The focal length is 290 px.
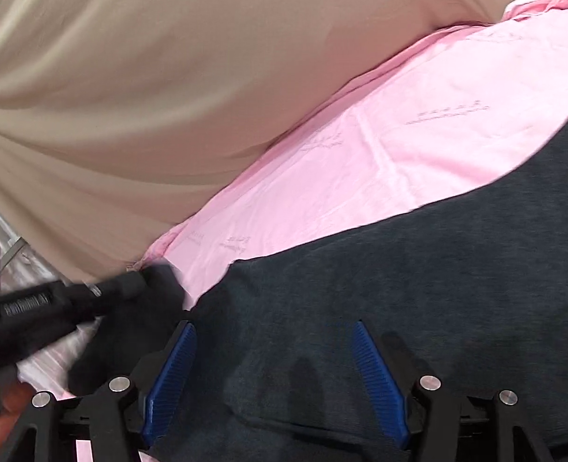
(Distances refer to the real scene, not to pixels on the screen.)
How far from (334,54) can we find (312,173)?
239 millimetres

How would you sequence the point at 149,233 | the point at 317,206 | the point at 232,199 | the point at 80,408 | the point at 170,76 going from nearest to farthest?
the point at 80,408 < the point at 317,206 < the point at 170,76 < the point at 232,199 < the point at 149,233

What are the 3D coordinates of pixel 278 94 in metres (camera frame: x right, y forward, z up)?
(-0.009, 0.504, 0.257)

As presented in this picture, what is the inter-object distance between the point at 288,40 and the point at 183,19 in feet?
0.59

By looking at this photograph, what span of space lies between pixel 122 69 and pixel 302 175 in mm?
385

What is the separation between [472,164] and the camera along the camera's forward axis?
20.2 centimetres

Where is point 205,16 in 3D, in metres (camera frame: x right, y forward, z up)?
(-0.121, 0.360, 0.347)

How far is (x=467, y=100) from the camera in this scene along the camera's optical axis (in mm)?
254

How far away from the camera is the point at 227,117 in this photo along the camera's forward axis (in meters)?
0.53

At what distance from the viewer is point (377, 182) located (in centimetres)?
28.7

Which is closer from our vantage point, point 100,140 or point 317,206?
point 317,206

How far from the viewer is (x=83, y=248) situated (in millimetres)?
832

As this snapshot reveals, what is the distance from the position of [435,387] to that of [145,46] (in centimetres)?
55.6

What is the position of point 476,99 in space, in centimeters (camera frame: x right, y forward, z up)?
(21.1, 24.4, 14.9)

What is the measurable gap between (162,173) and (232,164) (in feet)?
0.56

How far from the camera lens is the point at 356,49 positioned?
43.3 cm

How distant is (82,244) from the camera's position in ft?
2.69

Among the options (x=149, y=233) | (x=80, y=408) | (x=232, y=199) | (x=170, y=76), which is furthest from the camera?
(x=149, y=233)

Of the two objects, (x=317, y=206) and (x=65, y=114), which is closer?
(x=317, y=206)

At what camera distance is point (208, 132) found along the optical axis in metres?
0.55

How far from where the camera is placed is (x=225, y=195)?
0.67 m

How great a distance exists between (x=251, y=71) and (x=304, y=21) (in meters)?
0.13
